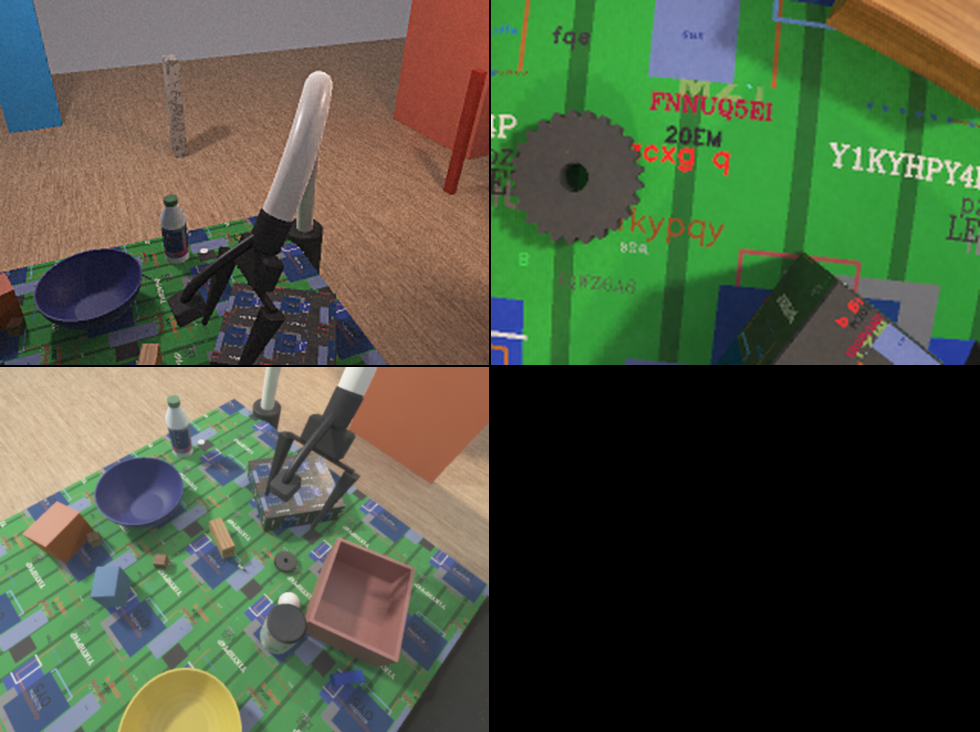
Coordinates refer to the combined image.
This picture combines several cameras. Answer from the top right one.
the block @ (944, 29) vs point (695, 59), which is further away

point (695, 59)

What distance is point (741, 210) from the camera at?

about 21.9 cm

Tell me the distance between the camera and the gear @ (552, 182).

about 20.0 cm

Compute the depth of point (725, 26) in camera coordinates.

about 21.7 cm

Point (509, 143) is how far from the camera?

about 21.1 cm

Estimate the camera's range to point (788, 162).

about 22.0 cm

How far is the block @ (944, 29) from point (509, 143)?

about 17.1 cm

